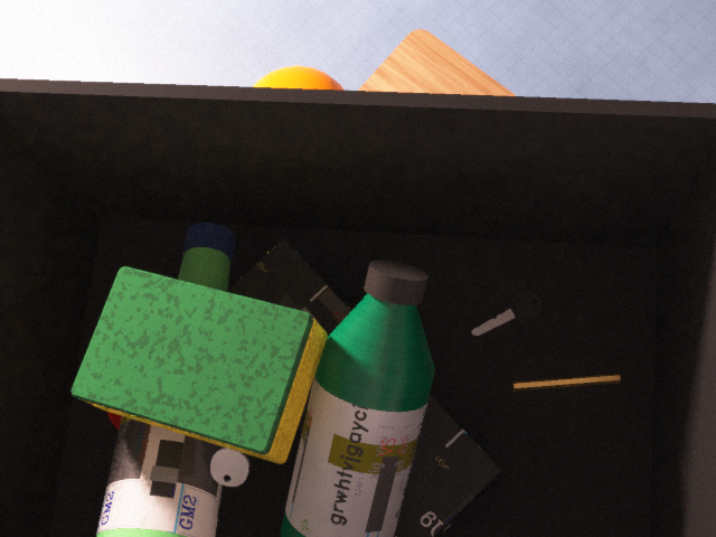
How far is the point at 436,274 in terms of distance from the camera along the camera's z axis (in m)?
0.670

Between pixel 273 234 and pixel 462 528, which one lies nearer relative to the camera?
pixel 462 528

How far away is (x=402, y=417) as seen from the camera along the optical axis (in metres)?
0.492

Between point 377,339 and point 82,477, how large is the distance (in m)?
0.286

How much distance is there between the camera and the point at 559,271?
660 mm

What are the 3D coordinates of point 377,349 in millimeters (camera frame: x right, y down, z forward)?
(10, 40, 485)

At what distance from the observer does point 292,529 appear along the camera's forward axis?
51.9 centimetres

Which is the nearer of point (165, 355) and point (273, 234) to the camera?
point (165, 355)

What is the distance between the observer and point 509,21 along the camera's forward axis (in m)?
0.713

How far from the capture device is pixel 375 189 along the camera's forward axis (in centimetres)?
59.3

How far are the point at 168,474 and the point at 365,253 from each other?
23.3cm

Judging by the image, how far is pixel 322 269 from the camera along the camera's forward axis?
0.682 m

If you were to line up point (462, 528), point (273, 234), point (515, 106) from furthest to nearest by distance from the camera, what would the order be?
point (273, 234), point (462, 528), point (515, 106)

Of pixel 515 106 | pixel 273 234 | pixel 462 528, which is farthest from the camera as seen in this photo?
pixel 273 234

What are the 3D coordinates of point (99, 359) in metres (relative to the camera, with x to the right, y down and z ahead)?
(-0.129, 0.045, 0.494)

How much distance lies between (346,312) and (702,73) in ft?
1.005

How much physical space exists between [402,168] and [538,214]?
105 millimetres

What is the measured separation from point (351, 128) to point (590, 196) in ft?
0.504

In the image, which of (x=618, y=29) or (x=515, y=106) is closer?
(x=515, y=106)

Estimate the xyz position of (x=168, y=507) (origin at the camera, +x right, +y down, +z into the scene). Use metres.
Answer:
(-0.095, 0.119, 0.497)

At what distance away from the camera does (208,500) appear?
1.684 feet

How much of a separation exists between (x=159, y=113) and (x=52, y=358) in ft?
0.720

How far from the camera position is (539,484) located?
0.627 meters
